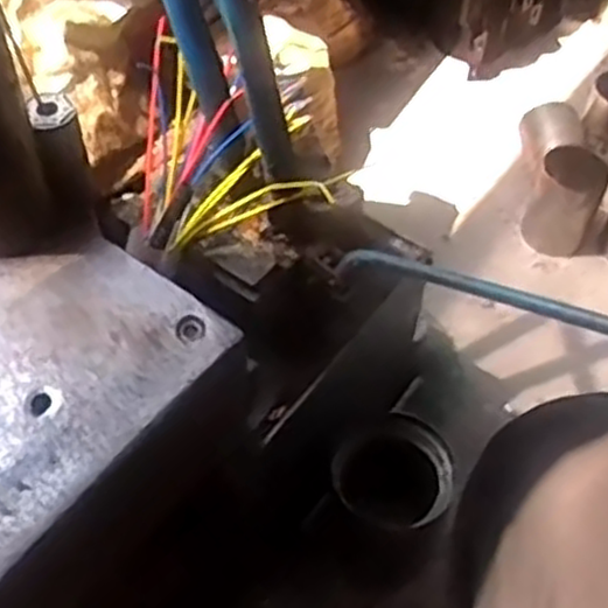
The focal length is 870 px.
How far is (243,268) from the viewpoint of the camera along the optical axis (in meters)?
0.714

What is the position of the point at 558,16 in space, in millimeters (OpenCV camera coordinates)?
(446, -503, 1493)

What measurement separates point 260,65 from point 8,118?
0.198 meters

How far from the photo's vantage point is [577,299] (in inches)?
44.65

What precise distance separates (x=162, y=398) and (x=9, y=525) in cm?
11.2

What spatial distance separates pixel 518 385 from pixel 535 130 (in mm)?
421

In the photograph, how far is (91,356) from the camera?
21.98 inches

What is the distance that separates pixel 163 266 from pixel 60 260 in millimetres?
112

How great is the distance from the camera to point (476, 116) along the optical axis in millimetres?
1446

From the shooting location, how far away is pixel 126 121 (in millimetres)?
775

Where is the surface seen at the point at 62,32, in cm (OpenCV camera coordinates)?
(-21.0, -23.7, 75.9)

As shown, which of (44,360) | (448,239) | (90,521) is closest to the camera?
(44,360)

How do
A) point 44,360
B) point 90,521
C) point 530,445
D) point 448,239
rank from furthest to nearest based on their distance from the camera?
point 448,239 → point 90,521 → point 44,360 → point 530,445

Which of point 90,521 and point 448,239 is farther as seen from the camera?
point 448,239

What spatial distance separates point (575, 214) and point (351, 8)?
506mm

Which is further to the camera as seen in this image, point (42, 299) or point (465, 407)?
point (465, 407)

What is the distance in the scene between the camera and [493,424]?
1.026 m

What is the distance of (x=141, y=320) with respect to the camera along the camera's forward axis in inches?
22.66

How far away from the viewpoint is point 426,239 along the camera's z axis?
124.2 cm

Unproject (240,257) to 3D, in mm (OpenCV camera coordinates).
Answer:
(-52, -39, 722)

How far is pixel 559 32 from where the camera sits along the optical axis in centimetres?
150.6

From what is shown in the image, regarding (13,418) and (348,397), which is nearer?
(13,418)

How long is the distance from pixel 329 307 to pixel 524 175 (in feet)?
2.040
